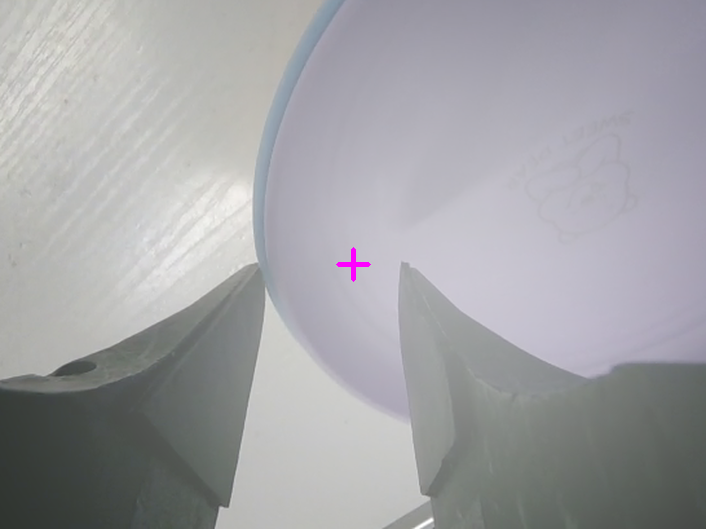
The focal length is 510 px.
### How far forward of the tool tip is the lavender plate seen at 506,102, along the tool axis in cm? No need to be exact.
3 centimetres in the pointing direction.

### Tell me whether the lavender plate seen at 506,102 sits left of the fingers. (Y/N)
N

